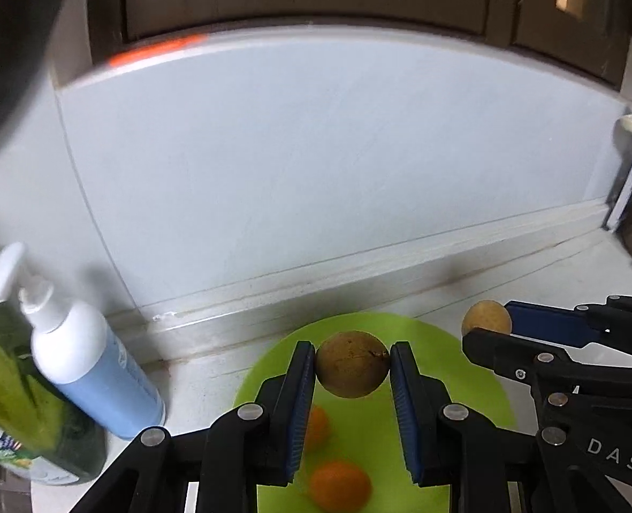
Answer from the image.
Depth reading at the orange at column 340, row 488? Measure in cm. 16.5 centimetres, roughly.
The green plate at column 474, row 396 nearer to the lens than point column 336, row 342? no
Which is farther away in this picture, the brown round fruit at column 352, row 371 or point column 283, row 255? Point column 283, row 255 is the more distant one.
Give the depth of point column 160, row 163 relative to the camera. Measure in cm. About 19.2 centimetres.
